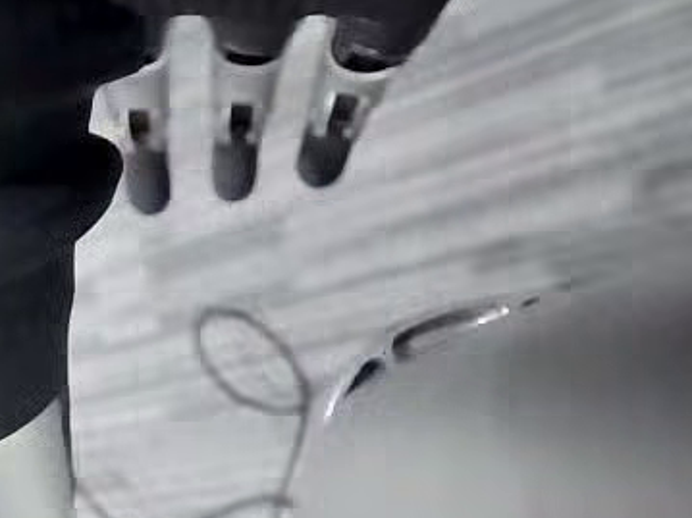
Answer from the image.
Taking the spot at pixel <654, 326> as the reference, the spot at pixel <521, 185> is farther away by 410 mm.
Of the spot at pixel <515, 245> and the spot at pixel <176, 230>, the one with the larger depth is the spot at pixel <176, 230>.
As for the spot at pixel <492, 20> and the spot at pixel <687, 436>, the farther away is the spot at pixel <492, 20>.
